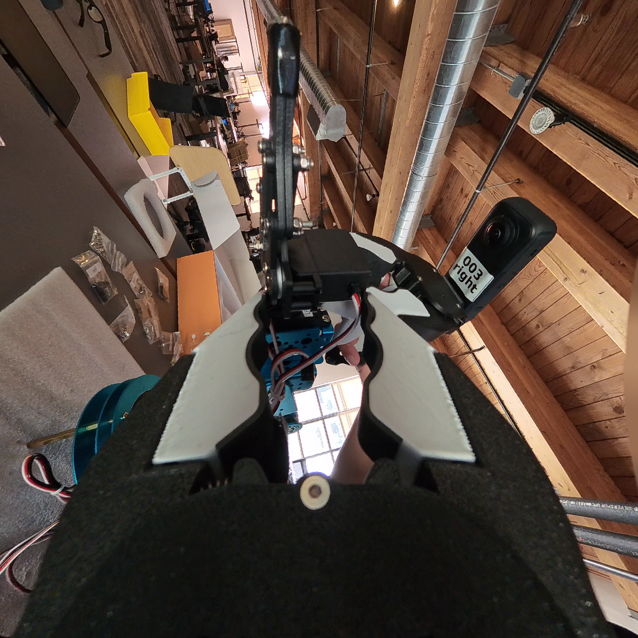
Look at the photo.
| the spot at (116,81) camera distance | 1.138 metres |
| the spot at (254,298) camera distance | 0.122 metres |
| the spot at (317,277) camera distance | 0.123 metres |
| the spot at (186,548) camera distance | 0.044 metres |
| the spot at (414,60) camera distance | 2.202 metres |
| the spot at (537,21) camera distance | 1.866 metres |
